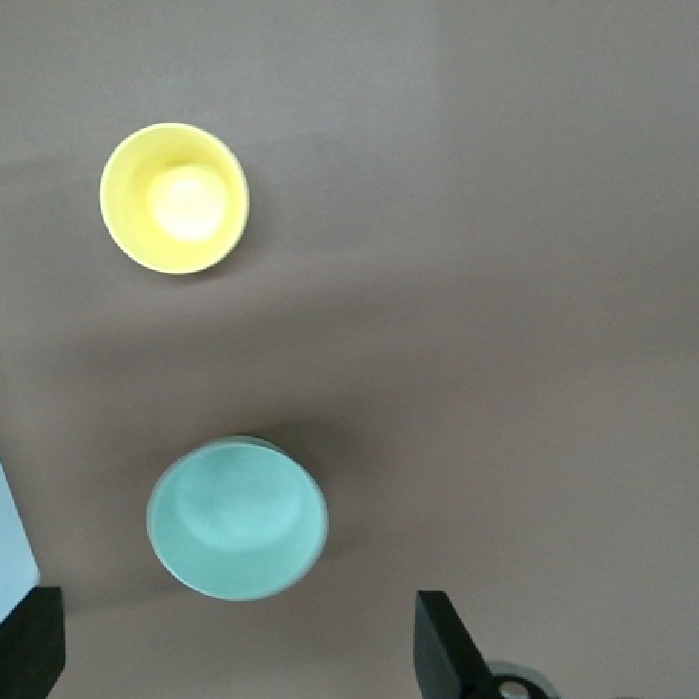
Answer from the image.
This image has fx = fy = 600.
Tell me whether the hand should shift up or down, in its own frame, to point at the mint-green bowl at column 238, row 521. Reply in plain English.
Go down.

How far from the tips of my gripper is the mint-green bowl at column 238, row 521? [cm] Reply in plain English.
Approximately 29.4cm.

